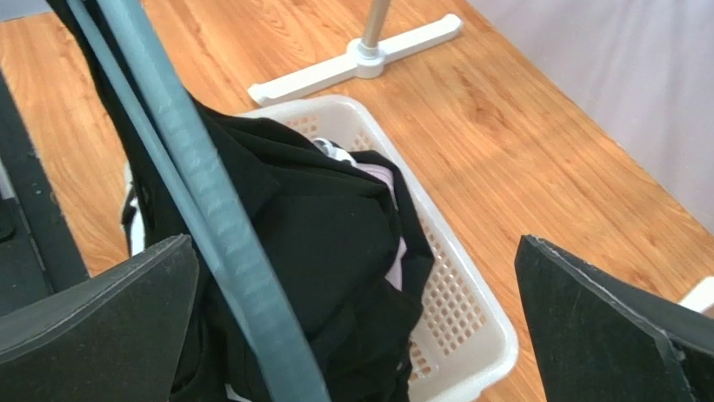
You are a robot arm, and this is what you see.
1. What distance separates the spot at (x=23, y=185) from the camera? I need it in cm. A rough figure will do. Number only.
63
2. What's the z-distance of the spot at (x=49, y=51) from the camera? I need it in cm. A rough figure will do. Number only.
74
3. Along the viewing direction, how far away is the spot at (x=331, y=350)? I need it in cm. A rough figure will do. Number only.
34
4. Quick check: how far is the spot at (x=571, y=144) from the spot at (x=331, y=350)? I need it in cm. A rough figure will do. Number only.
59
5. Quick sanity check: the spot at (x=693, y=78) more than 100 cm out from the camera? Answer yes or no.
no
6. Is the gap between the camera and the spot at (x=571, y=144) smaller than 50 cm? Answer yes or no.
no
